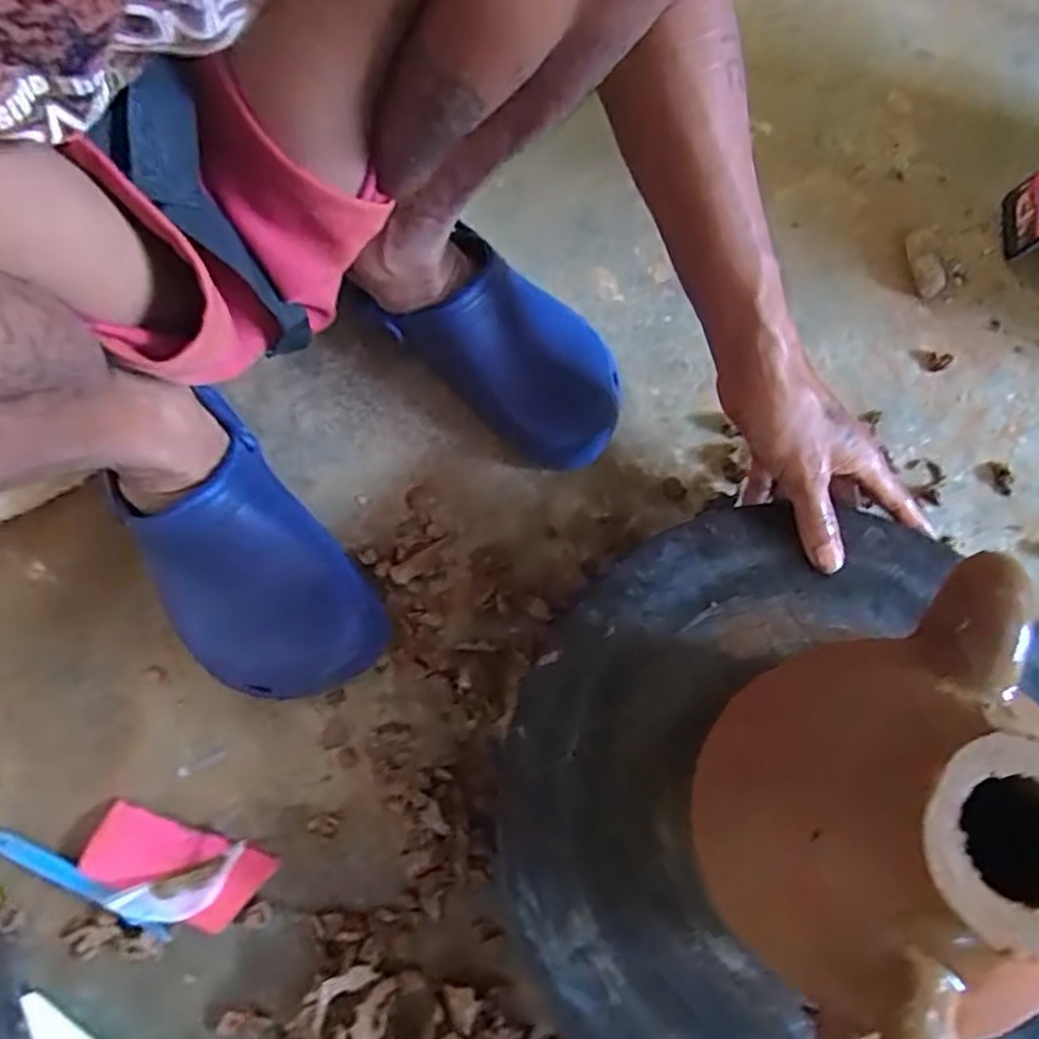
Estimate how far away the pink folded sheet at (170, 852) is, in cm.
43.8
